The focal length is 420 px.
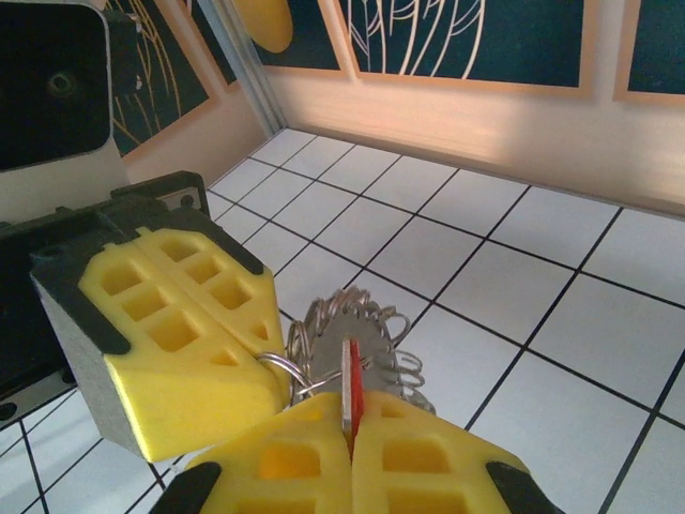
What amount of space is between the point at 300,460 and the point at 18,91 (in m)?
0.12

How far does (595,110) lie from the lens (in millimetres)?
415

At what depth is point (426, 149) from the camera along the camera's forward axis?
620mm

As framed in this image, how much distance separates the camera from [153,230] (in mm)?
128

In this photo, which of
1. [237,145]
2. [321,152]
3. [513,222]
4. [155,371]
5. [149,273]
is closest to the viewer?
[155,371]

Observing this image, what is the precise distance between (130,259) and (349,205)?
48.8cm

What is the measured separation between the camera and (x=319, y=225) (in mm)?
586

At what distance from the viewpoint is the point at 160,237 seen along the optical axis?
12.7 centimetres

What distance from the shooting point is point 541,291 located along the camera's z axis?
0.40m

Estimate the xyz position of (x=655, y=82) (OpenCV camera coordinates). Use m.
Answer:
(0.273, -0.155, 0.365)

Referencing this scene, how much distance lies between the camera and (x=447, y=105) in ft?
1.78

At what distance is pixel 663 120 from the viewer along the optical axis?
379 millimetres

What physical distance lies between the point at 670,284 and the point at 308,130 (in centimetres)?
62.1

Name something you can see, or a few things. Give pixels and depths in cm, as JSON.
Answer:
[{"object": "red key", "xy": [351, 394], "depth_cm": 7.8}]

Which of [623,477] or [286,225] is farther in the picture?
[286,225]

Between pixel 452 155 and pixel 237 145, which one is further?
pixel 237 145

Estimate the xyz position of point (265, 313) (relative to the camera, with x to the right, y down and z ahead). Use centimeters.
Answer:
(-2.1, 1.4, 11.6)

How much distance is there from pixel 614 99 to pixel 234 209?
526 millimetres
